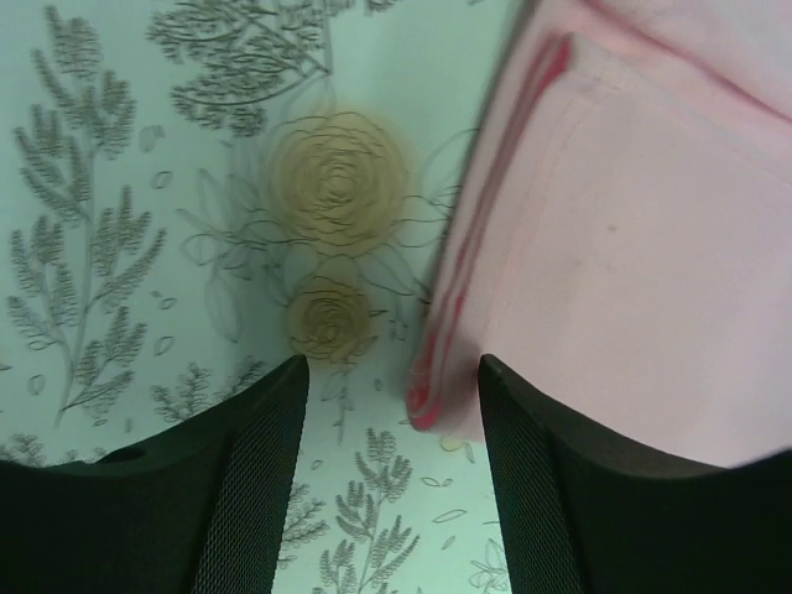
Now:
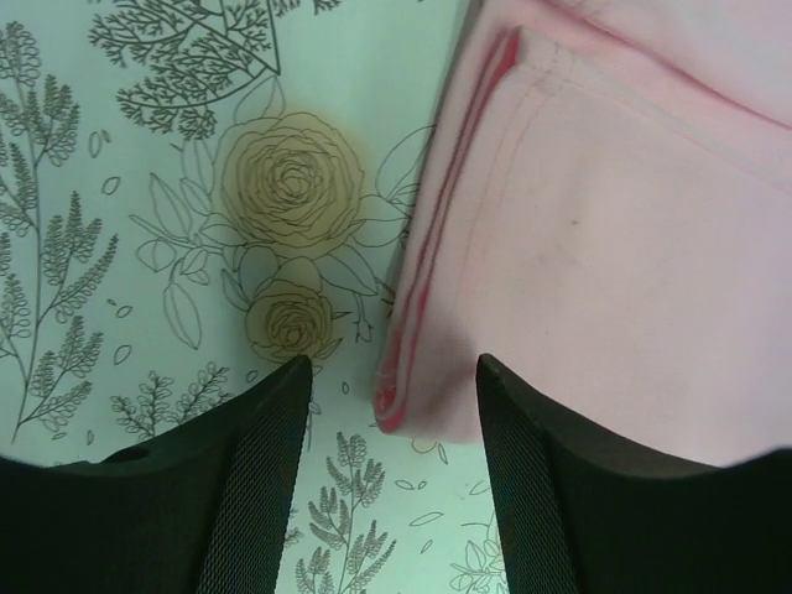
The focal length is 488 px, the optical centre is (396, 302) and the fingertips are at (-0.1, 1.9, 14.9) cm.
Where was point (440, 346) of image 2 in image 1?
[473, 348]
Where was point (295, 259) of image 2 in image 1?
[336, 256]
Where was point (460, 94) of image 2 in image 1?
[508, 99]
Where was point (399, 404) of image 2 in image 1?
[431, 402]
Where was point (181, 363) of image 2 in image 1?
[220, 355]
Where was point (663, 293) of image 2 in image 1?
[692, 300]
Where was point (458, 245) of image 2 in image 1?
[497, 249]
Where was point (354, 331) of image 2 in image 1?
[389, 329]
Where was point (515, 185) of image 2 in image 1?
[556, 190]
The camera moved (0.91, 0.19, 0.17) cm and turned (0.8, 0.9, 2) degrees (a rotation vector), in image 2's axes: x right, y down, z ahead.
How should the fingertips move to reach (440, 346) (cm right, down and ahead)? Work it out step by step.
In image 1: (473, 348)
Lens distortion: small
Corrected for the turn = (473, 348) rotated by (-0.8, -0.9, -2) degrees = (467, 352)
Disparity in x = 467 - 440 = 27 px
Pixels from centre = 467 - 396 = 71 px
Depth = (focal length * move right - pixels from centre * move ahead) / disparity = (488 * 0.91 - 71 * 0.17) / 27 = (444.08 - 12.07) / 27 = 432.01 / 27 = 16.0 cm
Right of the camera = (x - centre x) * depth / focal length = (440 - 396) * 16.0 / 488 = 1.4 cm
Down from the camera = (y - centre y) * depth / focal length = (346 - 302) * 16.0 / 488 = 1.4 cm
From the fingertips = (right, down, depth) - fingertips = (1.4, 1.4, 16.0) - (-0.1, 1.9, 14.9) = (1.5, -0.5, 1.1) cm
Between the fingers? maybe
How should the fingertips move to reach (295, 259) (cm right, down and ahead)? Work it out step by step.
In image 1: (336, 256)
Lens distortion: small
Corrected for the turn = (336, 256) rotated by (-0.8, -0.9, -2) degrees = (327, 265)
Disparity in x = 327 - 295 = 32 px
Pixels from centre = 327 - 396 = -69 px
Depth = (focal length * move right - pixels from centre * move ahead) / disparity = (488 * 0.91 - (-69) * 0.17) / 32 = (444.08 - (-11.73)) / 32 = 455.81 / 32 = 14.2 cm
Right of the camera = (x - centre x) * depth / focal length = (295 - 396) * 14.2 / 488 = -2.9 cm
Down from the camera = (y - centre y) * depth / focal length = (259 - 302) * 14.2 / 488 = -1.3 cm
From the fingertips = (right, down, depth) - fingertips = (-2.9, -1.3, 14.2) - (-0.1, 1.9, 14.9) = (-2.8, -3.2, -0.7) cm
Between the fingers? no
